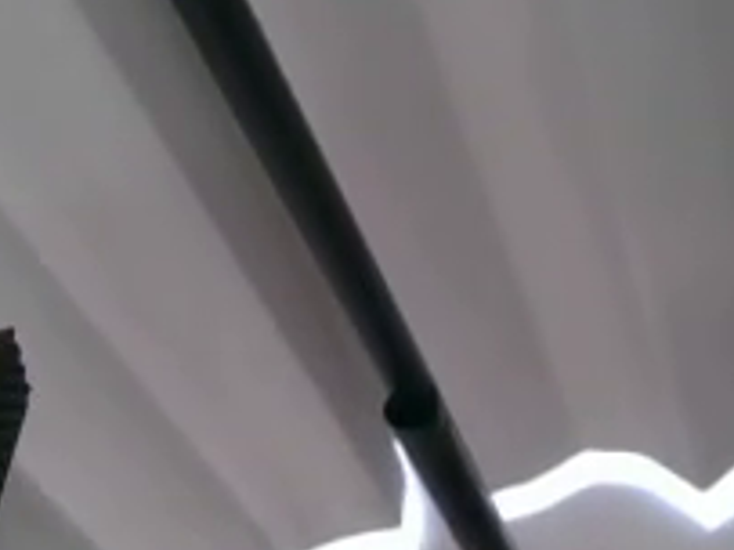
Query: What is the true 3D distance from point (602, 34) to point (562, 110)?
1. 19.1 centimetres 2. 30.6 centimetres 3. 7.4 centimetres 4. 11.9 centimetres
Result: 3
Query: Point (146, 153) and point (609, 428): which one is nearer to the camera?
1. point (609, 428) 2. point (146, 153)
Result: 2
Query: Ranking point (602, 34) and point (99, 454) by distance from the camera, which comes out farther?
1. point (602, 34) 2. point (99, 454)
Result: 2
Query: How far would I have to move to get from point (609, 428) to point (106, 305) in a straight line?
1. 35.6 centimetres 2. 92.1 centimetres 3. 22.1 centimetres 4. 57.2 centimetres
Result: 4
